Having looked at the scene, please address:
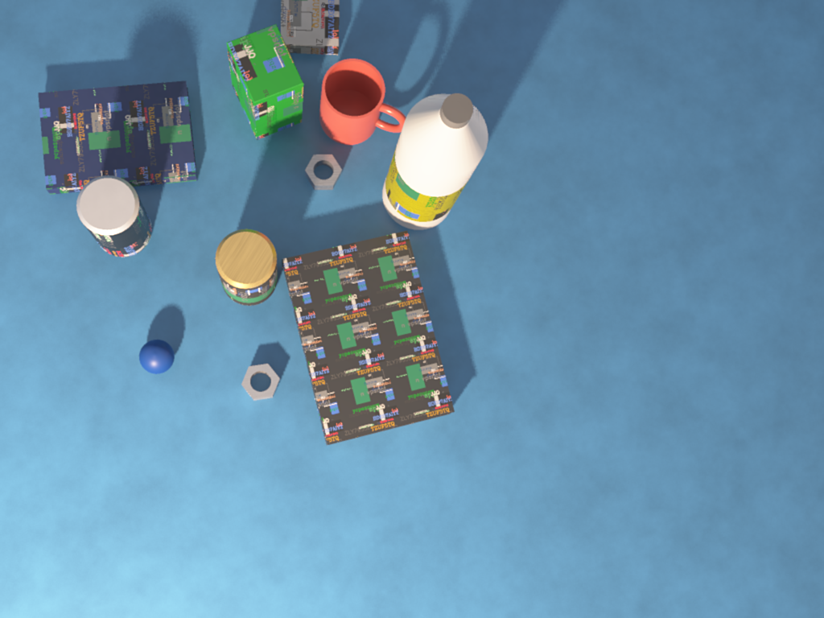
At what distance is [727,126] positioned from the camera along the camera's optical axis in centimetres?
138.9

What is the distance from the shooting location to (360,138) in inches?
51.47

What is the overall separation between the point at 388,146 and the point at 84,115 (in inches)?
14.32

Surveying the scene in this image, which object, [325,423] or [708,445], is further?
[708,445]

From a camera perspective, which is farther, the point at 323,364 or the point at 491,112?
the point at 491,112

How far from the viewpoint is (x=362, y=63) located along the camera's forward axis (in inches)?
48.99

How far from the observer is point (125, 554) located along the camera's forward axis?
47.92 inches

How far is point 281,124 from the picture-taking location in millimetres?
1296

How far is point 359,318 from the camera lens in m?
1.257

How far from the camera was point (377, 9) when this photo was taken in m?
1.359

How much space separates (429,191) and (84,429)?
482 millimetres

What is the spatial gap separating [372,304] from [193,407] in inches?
9.49

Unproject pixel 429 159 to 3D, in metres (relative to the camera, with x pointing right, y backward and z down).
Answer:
(0.017, -1.077, -0.150)

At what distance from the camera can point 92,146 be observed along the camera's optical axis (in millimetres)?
1265

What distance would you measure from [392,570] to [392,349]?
256 mm

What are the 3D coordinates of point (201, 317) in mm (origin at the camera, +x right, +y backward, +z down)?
(-249, -1271, 10)

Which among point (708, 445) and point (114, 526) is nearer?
point (114, 526)
